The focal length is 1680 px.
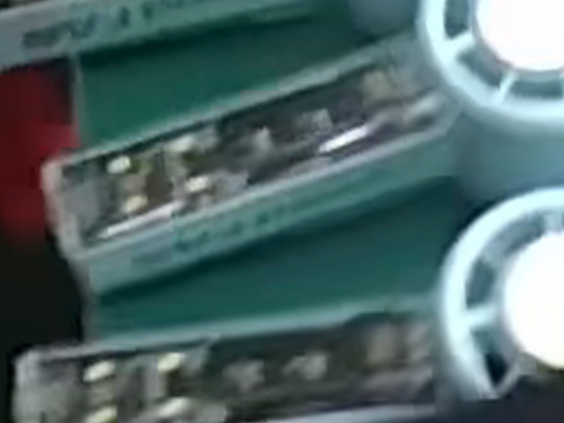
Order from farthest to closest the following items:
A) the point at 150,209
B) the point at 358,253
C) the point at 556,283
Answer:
the point at 358,253 → the point at 150,209 → the point at 556,283

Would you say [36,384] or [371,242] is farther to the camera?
[371,242]

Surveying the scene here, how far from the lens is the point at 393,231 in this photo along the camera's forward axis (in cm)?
44.3

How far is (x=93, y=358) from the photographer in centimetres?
38.6

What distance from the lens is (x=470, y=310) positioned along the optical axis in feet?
1.199

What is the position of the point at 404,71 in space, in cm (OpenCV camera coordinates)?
(3.0, -3.4, 41.0)

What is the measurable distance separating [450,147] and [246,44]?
0.083 m

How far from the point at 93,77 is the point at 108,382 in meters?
0.108

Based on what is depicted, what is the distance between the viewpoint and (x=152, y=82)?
468mm

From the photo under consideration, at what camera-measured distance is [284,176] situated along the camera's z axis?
409mm

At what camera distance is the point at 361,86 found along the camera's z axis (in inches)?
16.08

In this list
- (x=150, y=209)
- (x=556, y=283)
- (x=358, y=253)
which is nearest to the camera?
(x=556, y=283)

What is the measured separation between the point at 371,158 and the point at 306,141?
1.8cm

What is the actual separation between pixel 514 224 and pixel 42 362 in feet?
0.364

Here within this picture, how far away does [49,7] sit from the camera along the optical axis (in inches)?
17.06

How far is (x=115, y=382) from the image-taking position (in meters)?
0.385

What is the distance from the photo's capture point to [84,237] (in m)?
0.399

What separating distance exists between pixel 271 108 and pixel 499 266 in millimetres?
76

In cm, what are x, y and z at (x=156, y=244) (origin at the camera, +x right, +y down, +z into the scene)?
(-3.0, 0.8, 40.4)

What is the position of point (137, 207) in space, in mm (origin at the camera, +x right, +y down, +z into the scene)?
(-34, -1, 402)

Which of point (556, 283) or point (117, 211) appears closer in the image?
point (556, 283)

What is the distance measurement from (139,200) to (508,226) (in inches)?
3.53

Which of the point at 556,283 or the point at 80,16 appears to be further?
the point at 80,16
